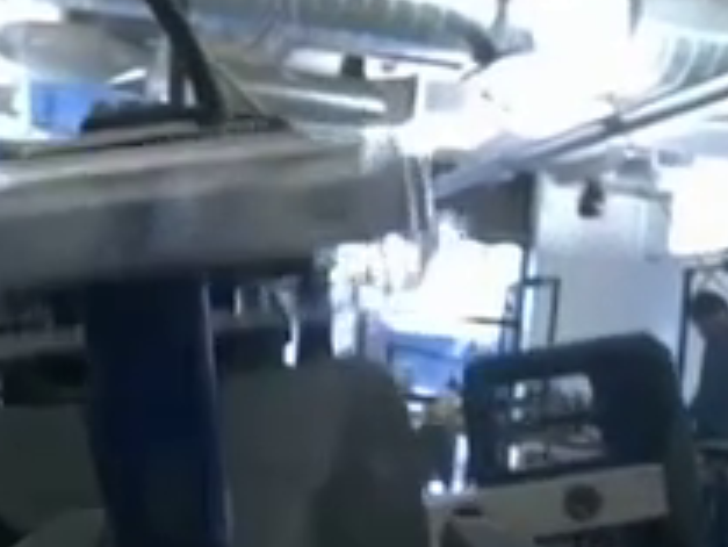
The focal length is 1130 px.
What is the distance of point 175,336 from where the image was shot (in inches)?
3.42

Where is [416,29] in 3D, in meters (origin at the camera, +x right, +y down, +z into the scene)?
(0.191, -0.991, 4.830)

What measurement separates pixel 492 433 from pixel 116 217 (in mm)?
139

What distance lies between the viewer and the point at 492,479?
0.673 feet

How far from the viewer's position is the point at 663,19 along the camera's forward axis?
191.65 inches

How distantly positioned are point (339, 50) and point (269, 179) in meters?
5.011

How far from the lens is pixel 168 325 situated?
8.6cm

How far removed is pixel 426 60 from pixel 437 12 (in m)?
0.262

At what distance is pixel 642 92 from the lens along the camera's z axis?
5.130 metres

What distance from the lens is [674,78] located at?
16.691 feet

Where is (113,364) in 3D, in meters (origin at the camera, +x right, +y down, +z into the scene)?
(-0.020, 0.007, 0.086)

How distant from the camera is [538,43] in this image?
16.143ft

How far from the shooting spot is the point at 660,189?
220.58 inches

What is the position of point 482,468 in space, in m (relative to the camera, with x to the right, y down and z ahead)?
(0.020, 0.035, 0.207)

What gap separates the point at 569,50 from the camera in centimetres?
491.3

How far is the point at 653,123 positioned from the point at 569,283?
0.802m

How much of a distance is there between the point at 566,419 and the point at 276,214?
137mm
